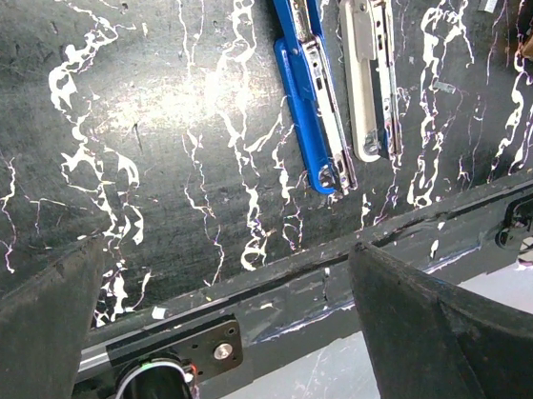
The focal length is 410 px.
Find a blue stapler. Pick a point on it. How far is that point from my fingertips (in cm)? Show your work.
Where the fingertips would meet: at (224, 247), depth: about 14.9 cm
Blue stapler: at (301, 46), depth: about 30.1 cm
Forward = object depth - fingertip depth = 30.1 - 14.9 = 15.2 cm
Right of the fingertips: about 5.4 cm
Down from the fingertips: about -12.9 cm
Straight-line distance = sqrt(forward^2 + right^2 + down^2) = sqrt(15.2^2 + 5.4^2 + (-12.9)^2) = 20.7 cm
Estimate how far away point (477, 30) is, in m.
0.400
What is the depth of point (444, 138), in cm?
44.4
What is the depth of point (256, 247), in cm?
39.7
